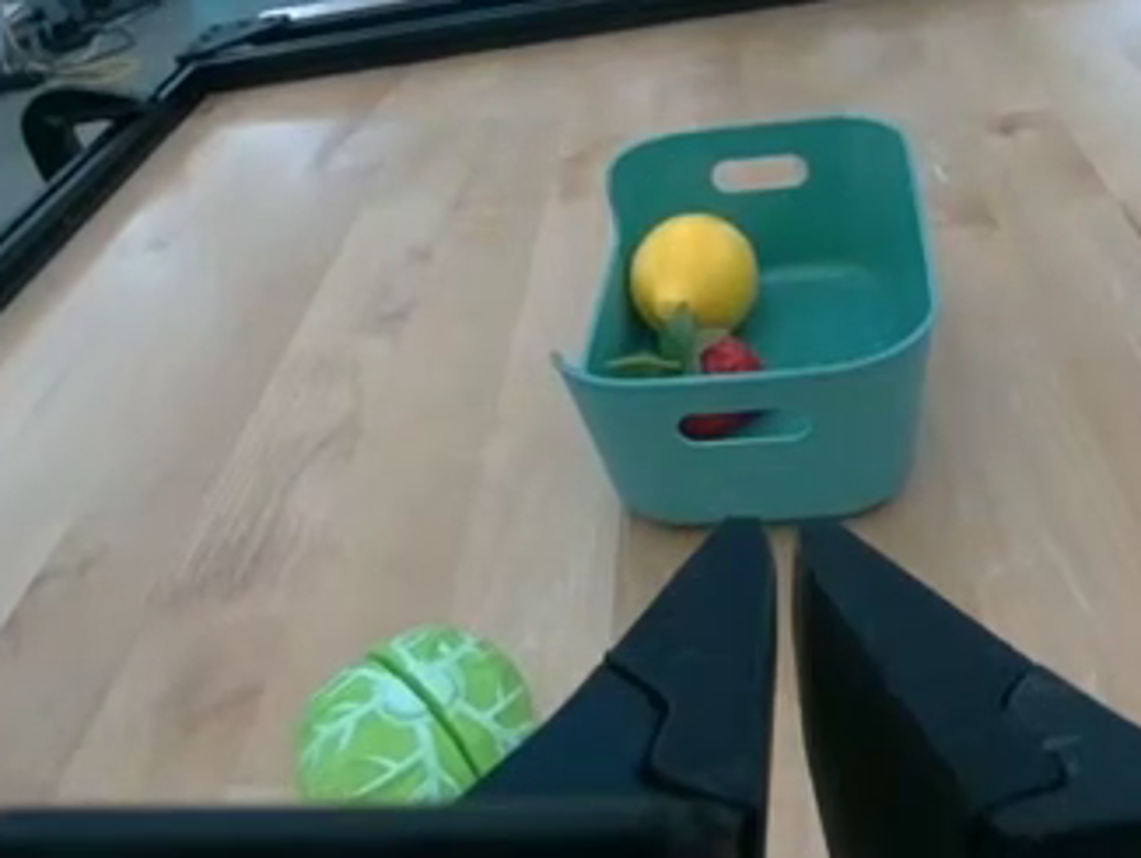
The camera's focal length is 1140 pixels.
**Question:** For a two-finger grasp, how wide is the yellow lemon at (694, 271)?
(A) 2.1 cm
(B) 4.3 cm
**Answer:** B

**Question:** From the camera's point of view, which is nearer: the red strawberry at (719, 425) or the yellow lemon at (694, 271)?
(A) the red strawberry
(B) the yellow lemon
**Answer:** A

